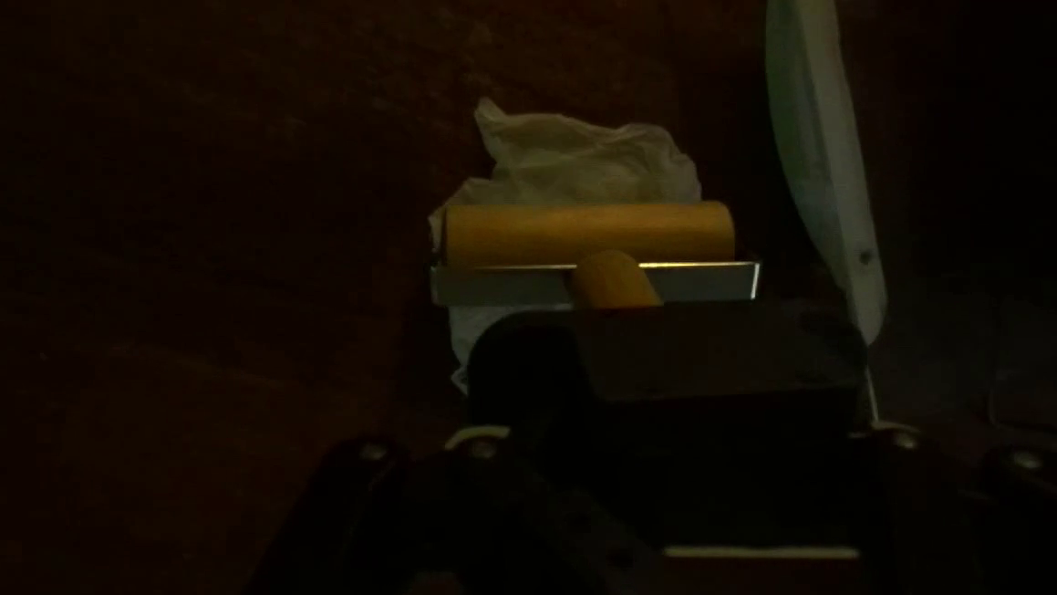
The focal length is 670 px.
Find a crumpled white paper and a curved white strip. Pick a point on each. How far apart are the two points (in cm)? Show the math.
Crumpled white paper: at (592, 164), depth ≈ 27.6 cm
Curved white strip: at (821, 164), depth ≈ 27.9 cm
Offset in the image plane ≈ 9.5 cm
Depth offset = 27.9 − 27.6 = 0.3 cm
Total distance = √(offset in the image plane² + depth offset²) = √(9.5² + 0.3²) = 9.5 cm
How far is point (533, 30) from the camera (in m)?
0.28
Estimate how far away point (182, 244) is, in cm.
27.1
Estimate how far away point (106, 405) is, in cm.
27.8
